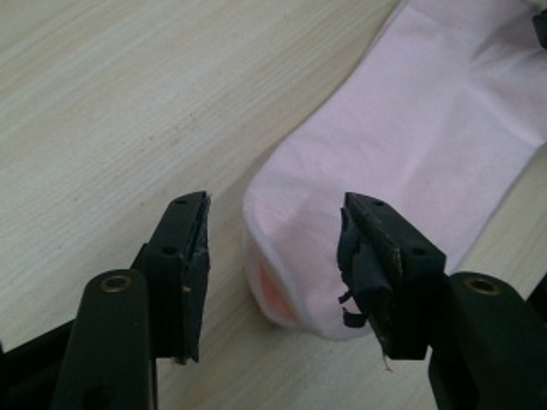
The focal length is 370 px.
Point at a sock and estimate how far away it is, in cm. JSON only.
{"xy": [395, 153], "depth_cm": 16.1}
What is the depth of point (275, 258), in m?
0.12
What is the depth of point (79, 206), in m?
0.14
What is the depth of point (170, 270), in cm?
7.2
